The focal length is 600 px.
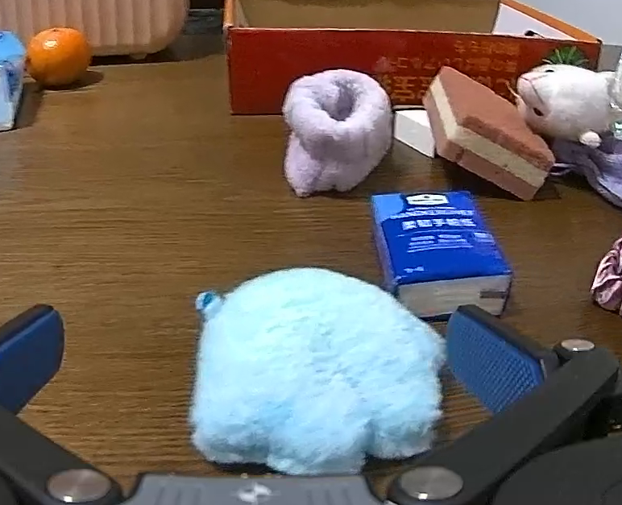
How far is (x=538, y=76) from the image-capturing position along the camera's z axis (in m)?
0.35

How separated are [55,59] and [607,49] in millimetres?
734

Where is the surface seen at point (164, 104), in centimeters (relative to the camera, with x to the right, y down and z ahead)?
(-12.2, -12.3, 48.3)

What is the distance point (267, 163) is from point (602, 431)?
324mm

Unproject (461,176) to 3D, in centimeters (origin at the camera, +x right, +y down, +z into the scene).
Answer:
(9.9, -4.8, 38.6)

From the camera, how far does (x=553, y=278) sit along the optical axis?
0.29 meters

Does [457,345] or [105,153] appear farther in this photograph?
[105,153]

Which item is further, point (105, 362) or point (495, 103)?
point (495, 103)

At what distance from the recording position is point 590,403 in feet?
0.28

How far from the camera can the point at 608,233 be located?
33.0 cm

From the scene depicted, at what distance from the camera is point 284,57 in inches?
17.43

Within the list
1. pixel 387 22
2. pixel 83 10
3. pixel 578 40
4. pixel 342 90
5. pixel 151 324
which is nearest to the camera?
pixel 151 324

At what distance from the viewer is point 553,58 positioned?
1.533 feet

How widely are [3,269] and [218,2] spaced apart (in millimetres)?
4783

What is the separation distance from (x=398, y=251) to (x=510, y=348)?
14.8 centimetres

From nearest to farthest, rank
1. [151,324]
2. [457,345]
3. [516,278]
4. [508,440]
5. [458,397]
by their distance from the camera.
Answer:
[508,440] → [457,345] → [458,397] → [151,324] → [516,278]

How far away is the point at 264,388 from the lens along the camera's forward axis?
7.18 inches

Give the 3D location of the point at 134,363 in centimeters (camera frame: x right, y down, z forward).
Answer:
(-6.9, 4.6, 23.2)

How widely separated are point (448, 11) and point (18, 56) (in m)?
0.47

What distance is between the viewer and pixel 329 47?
44.2 centimetres

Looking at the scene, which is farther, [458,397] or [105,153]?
[105,153]

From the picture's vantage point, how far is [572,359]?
3.90 inches

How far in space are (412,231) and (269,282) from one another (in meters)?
0.09
